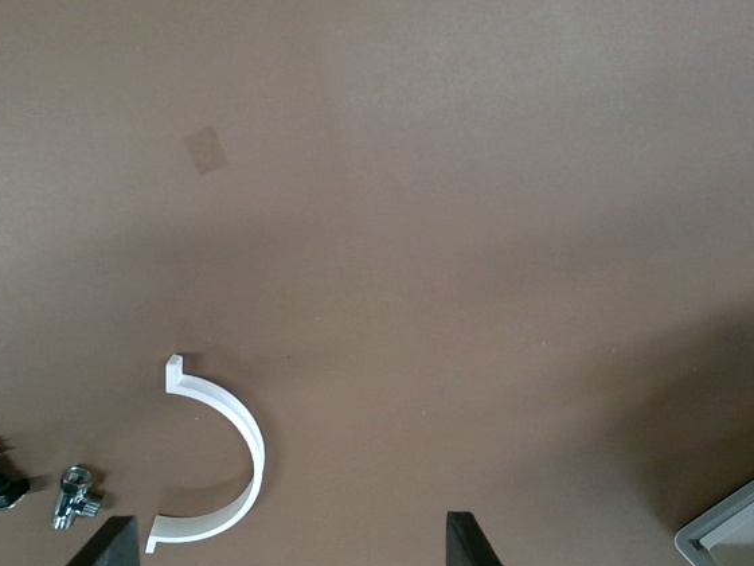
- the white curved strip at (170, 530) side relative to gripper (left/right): left
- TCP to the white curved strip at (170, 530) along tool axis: 11.6 in
